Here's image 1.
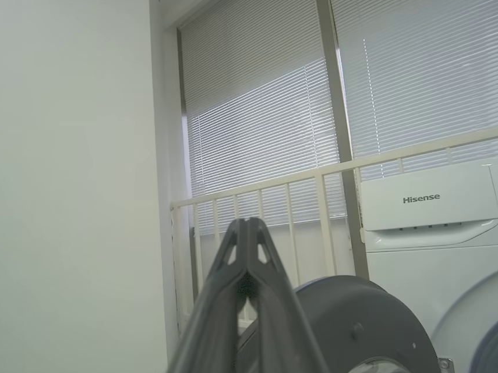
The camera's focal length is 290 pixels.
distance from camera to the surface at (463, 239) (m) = 0.449
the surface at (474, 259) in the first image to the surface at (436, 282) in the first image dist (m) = 0.067
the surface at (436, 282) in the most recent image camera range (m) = 0.465
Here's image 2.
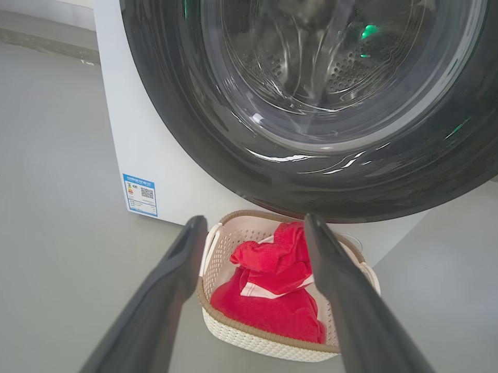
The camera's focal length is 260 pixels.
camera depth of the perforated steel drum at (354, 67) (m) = 0.342
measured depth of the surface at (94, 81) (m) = 0.993
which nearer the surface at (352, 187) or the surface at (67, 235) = surface at (352, 187)
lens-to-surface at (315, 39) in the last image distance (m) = 0.334
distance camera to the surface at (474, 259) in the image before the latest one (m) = 0.439
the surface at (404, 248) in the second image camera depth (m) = 0.693
